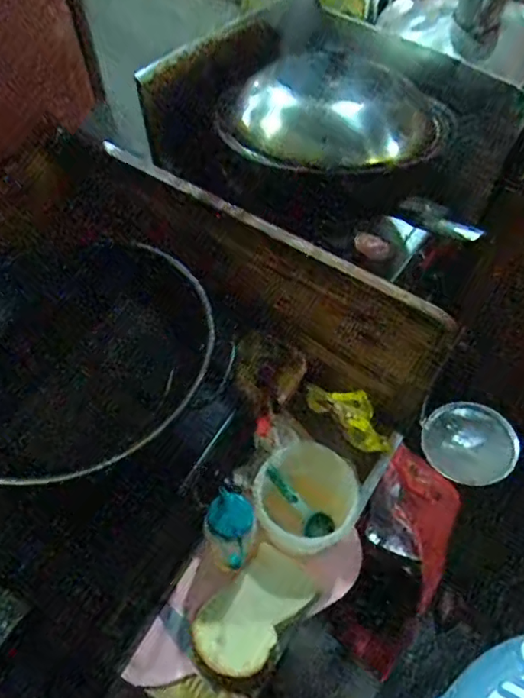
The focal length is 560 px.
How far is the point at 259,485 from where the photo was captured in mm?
659

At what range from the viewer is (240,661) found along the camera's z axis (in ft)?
1.948

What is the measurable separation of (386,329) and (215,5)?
166.6cm

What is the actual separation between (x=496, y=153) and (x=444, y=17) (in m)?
0.288

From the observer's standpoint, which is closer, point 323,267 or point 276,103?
point 323,267

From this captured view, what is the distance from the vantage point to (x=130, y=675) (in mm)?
620

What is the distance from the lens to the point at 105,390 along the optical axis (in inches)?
28.24

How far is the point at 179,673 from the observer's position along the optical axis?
61.2cm

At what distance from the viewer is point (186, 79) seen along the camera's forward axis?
74.0 centimetres

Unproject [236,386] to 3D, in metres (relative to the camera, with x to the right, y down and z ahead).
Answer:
(-0.034, 0.049, 0.730)

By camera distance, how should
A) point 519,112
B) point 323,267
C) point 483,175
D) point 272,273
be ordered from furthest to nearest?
1. point 483,175
2. point 519,112
3. point 272,273
4. point 323,267

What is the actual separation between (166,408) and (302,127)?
0.418 metres

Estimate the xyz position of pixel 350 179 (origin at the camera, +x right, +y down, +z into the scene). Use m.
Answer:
(0.121, -0.230, 0.758)

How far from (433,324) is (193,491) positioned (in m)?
0.350

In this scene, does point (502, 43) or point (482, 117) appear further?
point (502, 43)

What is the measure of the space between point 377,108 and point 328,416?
420 millimetres

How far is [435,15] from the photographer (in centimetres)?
103.4

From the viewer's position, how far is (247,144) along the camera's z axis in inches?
29.98

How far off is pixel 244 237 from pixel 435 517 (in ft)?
1.770

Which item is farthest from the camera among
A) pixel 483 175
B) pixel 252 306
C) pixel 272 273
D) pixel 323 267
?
pixel 483 175

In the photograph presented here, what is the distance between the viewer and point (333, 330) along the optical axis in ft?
2.293

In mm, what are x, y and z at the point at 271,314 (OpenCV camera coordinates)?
(13, -47, 747)

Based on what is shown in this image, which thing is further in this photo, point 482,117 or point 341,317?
point 482,117
